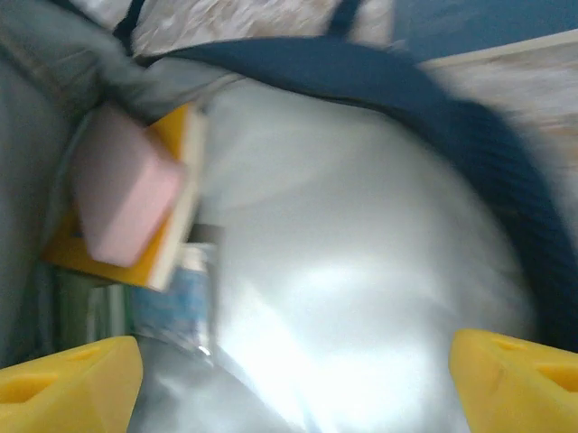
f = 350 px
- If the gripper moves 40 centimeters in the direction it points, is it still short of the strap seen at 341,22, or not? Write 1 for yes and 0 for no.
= 0
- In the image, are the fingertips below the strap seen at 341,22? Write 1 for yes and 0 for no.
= 1
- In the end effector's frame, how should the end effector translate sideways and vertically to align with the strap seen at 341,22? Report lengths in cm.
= 4.3 to the right, 9.1 up
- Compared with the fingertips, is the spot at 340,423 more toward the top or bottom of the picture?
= bottom
